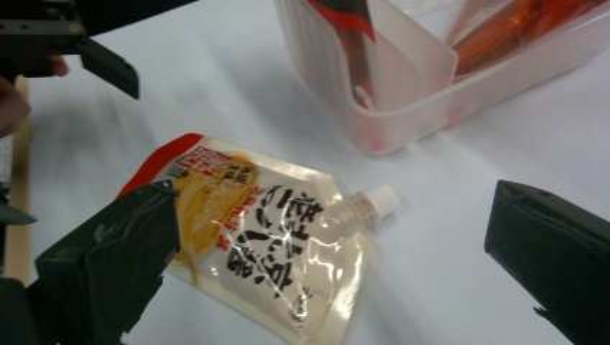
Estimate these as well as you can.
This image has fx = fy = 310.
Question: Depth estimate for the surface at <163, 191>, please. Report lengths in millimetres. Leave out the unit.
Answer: 80

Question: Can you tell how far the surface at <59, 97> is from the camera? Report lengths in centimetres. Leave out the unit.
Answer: 28.2

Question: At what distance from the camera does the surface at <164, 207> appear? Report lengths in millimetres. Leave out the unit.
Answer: 77

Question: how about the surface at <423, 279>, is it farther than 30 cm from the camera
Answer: no

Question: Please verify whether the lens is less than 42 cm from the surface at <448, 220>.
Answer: yes

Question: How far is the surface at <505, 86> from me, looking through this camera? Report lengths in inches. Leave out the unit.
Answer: 7.8

